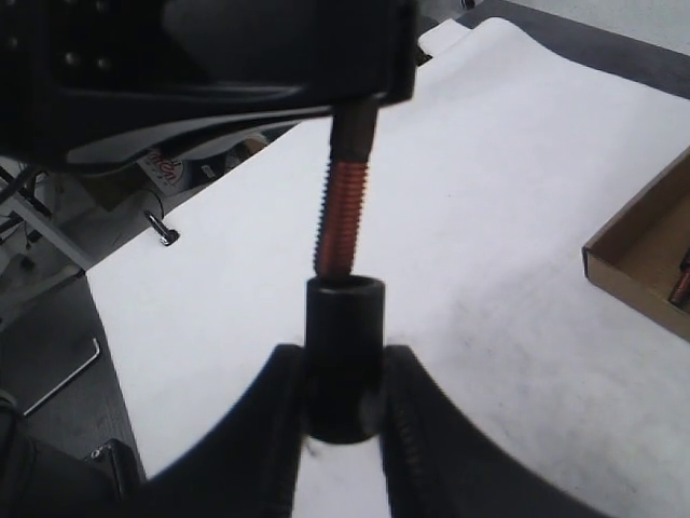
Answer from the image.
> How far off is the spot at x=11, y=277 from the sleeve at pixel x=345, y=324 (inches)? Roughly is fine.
102 in
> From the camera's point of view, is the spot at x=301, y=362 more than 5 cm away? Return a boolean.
true
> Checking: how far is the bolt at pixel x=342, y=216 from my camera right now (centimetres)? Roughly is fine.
11 cm
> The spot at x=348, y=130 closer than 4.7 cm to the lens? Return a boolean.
false
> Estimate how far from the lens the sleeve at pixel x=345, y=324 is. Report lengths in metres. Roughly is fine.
0.11 m
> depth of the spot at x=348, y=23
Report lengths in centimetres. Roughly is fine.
10 cm
